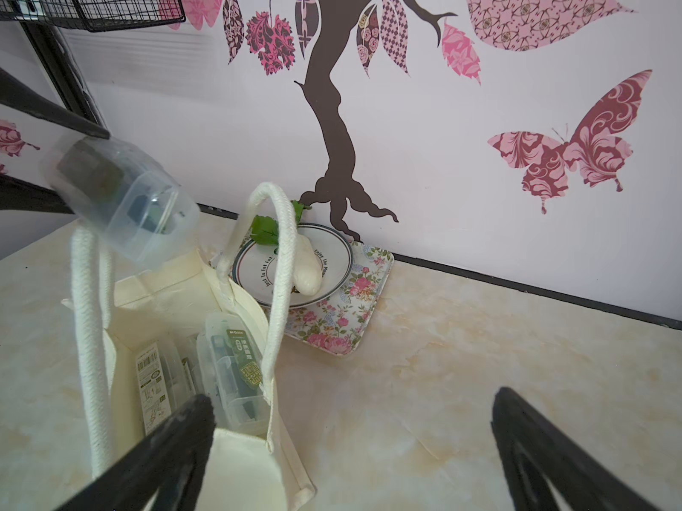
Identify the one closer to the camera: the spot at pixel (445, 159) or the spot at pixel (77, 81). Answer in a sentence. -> When the spot at pixel (445, 159) and the spot at pixel (77, 81) are compared by distance to the camera, the closer is the spot at pixel (445, 159).
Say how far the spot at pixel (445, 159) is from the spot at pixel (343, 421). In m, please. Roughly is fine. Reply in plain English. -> Straight-line distance, the spot at pixel (445, 159) to the spot at pixel (343, 421): 0.38 m.
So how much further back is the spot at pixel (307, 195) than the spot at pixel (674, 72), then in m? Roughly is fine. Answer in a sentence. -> How much farther the spot at pixel (307, 195) is than the spot at pixel (674, 72) from the camera: 0.27 m.
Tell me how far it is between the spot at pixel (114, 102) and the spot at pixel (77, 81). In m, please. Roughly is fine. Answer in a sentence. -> The estimated distance from the spot at pixel (77, 81) to the spot at pixel (114, 102) is 0.08 m.
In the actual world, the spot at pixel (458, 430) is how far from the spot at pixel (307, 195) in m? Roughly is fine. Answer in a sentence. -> The spot at pixel (458, 430) and the spot at pixel (307, 195) are 0.44 m apart.
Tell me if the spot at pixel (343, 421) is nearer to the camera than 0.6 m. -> Yes
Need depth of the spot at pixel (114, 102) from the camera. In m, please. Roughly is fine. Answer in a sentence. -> The distance from the camera to the spot at pixel (114, 102) is 0.63 m.
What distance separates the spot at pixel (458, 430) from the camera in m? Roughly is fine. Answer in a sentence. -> The spot at pixel (458, 430) sits 0.32 m from the camera.
